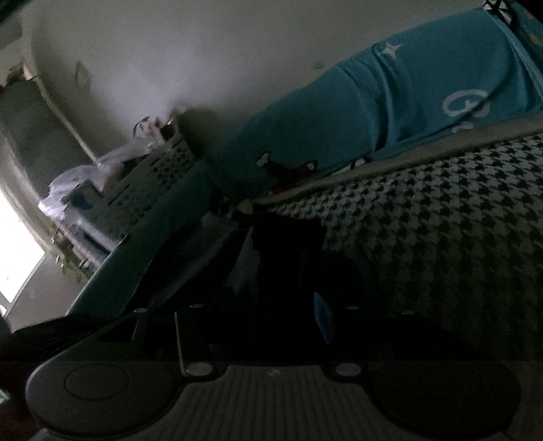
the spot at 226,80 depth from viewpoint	21.0 in.
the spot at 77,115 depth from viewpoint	40.3 in.
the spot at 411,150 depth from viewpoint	12.4 in.
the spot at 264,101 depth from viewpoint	21.0 in.
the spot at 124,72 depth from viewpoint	25.6 in.
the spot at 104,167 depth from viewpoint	21.1 in.
